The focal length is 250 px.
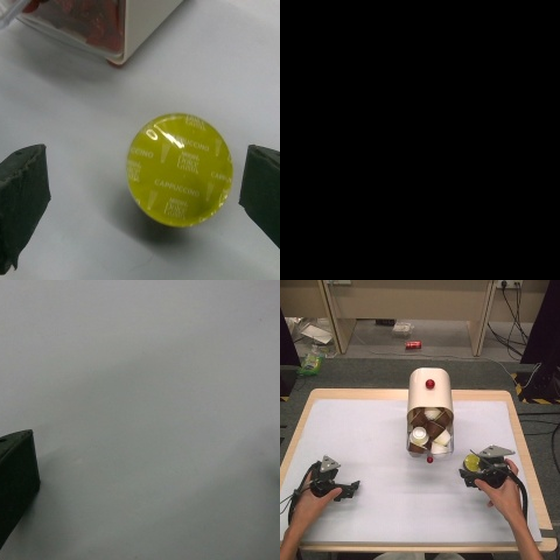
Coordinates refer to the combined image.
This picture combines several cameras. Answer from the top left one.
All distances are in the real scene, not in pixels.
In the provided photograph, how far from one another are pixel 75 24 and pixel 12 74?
0.067 metres

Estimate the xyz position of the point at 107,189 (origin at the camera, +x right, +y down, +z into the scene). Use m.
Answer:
(-0.019, 0.030, 0.151)

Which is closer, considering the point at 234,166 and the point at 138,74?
the point at 234,166

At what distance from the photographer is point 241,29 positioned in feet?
0.769

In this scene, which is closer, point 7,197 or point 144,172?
point 7,197

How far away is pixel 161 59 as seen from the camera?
0.208 meters

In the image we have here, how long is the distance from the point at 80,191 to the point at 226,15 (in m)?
0.211

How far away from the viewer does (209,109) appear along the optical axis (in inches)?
7.35

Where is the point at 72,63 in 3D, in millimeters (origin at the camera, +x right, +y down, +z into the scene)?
(-54, -61, 200)

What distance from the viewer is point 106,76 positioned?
0.642ft

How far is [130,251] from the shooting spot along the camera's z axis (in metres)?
0.135

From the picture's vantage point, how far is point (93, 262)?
131 mm

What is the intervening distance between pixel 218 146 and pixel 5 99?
0.150m

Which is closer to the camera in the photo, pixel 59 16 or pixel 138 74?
pixel 59 16

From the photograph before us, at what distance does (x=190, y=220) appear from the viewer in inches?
4.72

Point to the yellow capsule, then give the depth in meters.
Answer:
(180, 169), 0.121 meters

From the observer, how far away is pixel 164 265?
5.23 inches

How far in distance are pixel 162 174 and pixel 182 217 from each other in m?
0.022
